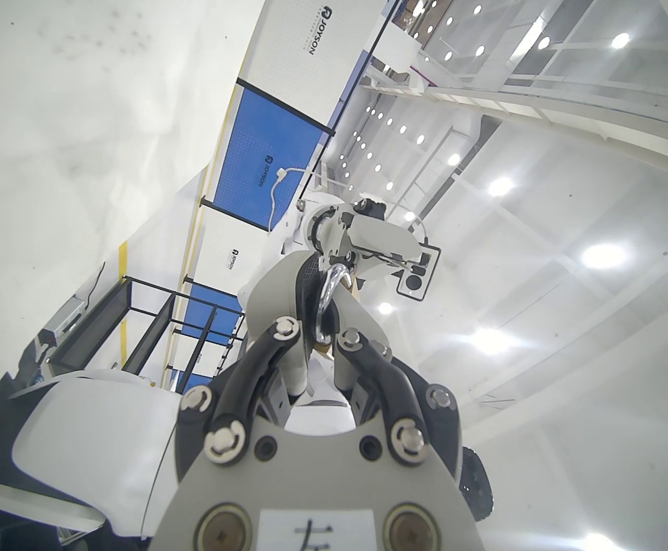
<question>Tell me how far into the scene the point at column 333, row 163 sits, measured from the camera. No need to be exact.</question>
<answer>roughly 1191 cm</answer>
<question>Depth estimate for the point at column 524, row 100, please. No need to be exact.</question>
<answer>roughly 663 cm</answer>
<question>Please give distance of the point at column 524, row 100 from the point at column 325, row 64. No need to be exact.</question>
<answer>roughly 764 cm</answer>
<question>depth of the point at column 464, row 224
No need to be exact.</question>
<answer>roughly 836 cm</answer>
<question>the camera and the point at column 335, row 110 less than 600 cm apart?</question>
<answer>yep</answer>
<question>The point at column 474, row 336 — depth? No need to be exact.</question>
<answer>roughly 770 cm</answer>
